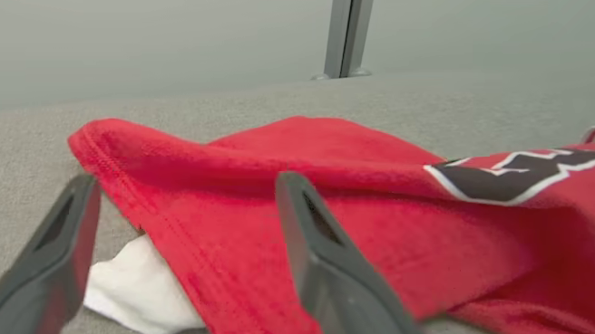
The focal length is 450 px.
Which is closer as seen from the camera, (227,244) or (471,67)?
(227,244)

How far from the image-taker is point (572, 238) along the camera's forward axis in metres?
0.195

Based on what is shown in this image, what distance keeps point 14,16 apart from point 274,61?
38.0cm

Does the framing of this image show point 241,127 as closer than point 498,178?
No

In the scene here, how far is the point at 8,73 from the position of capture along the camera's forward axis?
0.569 metres

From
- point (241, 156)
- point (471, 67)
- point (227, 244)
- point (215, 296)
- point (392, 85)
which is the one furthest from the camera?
point (471, 67)

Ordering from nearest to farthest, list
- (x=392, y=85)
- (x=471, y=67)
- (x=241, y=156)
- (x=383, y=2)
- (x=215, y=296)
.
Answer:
1. (x=215, y=296)
2. (x=241, y=156)
3. (x=392, y=85)
4. (x=383, y=2)
5. (x=471, y=67)

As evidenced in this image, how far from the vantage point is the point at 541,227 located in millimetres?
199

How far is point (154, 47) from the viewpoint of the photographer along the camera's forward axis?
0.618 metres

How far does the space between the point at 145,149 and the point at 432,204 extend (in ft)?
0.480

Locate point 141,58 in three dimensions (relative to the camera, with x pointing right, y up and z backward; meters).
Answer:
(-0.226, 0.157, -0.621)

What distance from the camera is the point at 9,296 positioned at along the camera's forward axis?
0.063 metres

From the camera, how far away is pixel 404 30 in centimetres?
74.7

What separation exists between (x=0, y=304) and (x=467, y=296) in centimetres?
18.5

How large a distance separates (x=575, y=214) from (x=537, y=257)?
2.8 centimetres

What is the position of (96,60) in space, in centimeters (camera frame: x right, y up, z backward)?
(-28.7, 15.3, -60.1)

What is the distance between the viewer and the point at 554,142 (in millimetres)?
350

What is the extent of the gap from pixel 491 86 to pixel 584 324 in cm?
27.2

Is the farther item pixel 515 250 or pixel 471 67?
pixel 471 67

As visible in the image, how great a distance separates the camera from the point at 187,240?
208 mm

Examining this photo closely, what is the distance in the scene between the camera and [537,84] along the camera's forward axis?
0.450 m

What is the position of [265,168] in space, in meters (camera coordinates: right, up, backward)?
(-0.016, -0.001, -0.225)

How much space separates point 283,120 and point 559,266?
0.177 m
